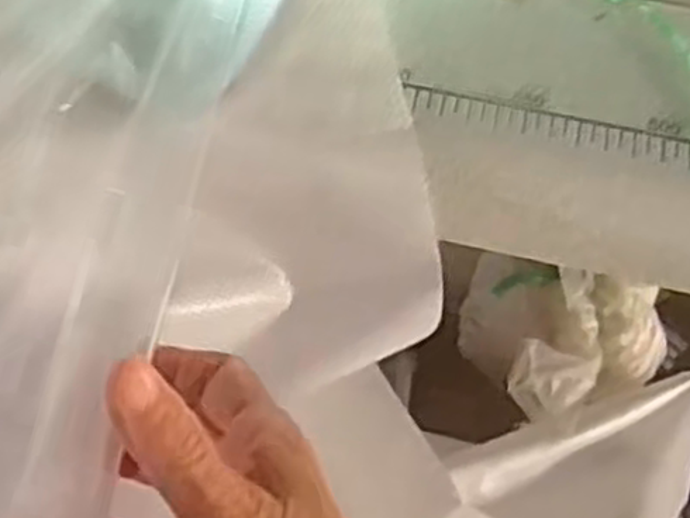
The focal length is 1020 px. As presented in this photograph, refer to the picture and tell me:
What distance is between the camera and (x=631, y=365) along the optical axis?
20.89 inches

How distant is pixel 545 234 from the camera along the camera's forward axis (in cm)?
37.1

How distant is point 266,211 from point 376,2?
0.291 ft

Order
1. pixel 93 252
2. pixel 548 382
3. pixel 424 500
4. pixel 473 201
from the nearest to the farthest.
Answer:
1. pixel 93 252
2. pixel 473 201
3. pixel 424 500
4. pixel 548 382

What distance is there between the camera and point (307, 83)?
1.173ft

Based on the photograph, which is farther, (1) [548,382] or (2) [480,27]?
(1) [548,382]

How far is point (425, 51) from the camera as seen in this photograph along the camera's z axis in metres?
0.381

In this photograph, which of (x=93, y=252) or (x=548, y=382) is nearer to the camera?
(x=93, y=252)

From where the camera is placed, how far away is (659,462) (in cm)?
53.6

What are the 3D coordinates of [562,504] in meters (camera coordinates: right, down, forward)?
(0.112, 0.127, 0.541)

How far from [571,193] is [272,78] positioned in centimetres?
11.4

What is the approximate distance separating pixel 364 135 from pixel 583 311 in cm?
21.3

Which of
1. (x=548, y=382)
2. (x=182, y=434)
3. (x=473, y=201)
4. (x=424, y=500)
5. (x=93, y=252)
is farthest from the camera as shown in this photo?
(x=548, y=382)

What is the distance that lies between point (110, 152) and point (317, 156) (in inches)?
2.86

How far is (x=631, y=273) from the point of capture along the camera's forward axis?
1.235 feet

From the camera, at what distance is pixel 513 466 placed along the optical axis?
1.710 feet

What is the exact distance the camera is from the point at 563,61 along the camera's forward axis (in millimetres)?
385

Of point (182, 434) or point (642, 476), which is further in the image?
point (642, 476)

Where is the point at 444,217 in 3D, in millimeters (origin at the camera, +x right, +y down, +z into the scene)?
(36, -15, 374)

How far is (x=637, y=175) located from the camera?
1.200 feet

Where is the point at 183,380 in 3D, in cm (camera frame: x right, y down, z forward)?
(-5.4, 4.1, 34.4)

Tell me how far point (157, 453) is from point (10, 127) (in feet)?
0.451

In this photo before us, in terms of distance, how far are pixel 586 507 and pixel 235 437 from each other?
27.4 centimetres
